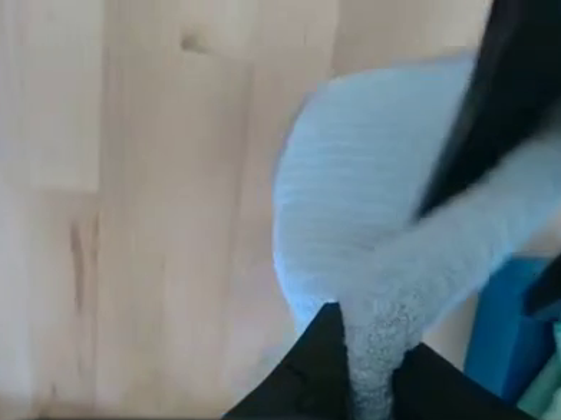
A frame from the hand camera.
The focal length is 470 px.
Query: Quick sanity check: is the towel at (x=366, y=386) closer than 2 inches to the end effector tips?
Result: Yes
